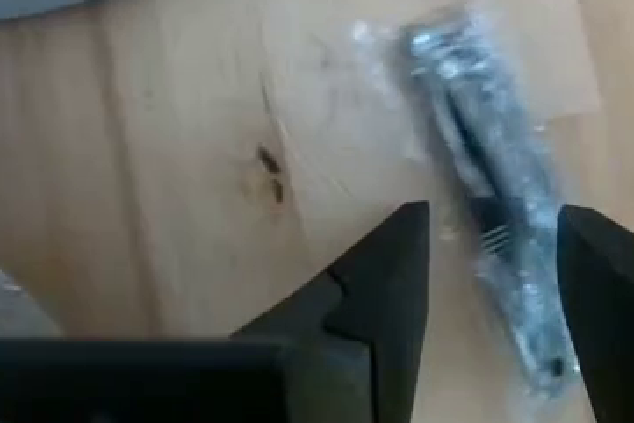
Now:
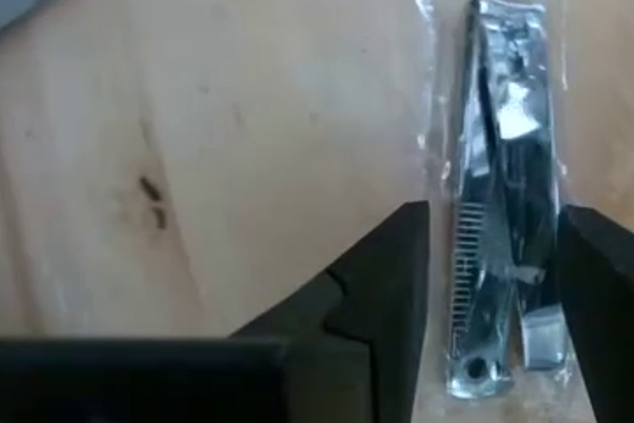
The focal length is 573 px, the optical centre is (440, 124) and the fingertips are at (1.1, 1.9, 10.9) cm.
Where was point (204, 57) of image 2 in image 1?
[325, 32]
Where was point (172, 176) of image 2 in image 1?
[290, 149]
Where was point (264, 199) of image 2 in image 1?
[377, 179]
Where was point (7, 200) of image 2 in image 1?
[123, 162]
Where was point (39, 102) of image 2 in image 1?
[160, 62]
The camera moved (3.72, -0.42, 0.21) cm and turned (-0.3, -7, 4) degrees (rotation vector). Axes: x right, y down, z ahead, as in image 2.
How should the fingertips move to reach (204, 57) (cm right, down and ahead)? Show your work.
In image 1: (325, 32)
Lens distortion: small
With the camera's turn undone = (325, 32) rotated by (0.3, 7, -4) degrees = (390, 36)
Parallax in x = 390 − 204 = 186 px
Pixels from centre = 390 − 440 = -50 px
Depth = (focal length × move right − pixels from centre × move ahead) / parallax = (573 × 3.72 − (-50) × 0.21) / 186 = (2131.56 − (-10.5)) / 186 = 2142.06 / 186 = 11.5 cm
Right of the camera = (x − centre x) × depth / focal length = (204 − 440) × 11.5 / 573 = -4.7 cm
Down from the camera = (y − centre y) × depth / focal length = (57 − 124) × 11.5 / 573 = -1.3 cm
From the fingertips = (right, down, depth) − fingertips = (-4.7, -1.3, 11.5) − (1.1, 1.9, 10.9) = (-5.8, -3.2, 0.6) cm
Between the fingers? no
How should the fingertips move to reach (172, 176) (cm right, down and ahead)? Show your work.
In image 1: (290, 149)
Lens distortion: small
With the camera's turn undone = (290, 149) rotated by (0.3, 7, -4) degrees = (365, 153)
Parallax in x = 365 − 172 = 193 px
Pixels from centre = 365 − 440 = -75 px
Depth = (focal length × move right − pixels from centre × move ahead) / parallax = (573 × 3.72 − (-75) × 0.21) / 193 = (2131.56 − (-15.75)) / 193 = 2147.31 / 193 = 11.1 cm
Right of the camera = (x − centre x) × depth / focal length = (172 − 440) × 11.1 / 573 = -5.2 cm
Down from the camera = (y − centre y) × depth / focal length = (176 − 124) × 11.1 / 573 = 1.0 cm
From the fingertips = (right, down, depth) − fingertips = (-5.2, 1.0, 11.1) − (1.1, 1.9, 10.9) = (-6.3, -0.9, 0.2) cm
Between the fingers? no
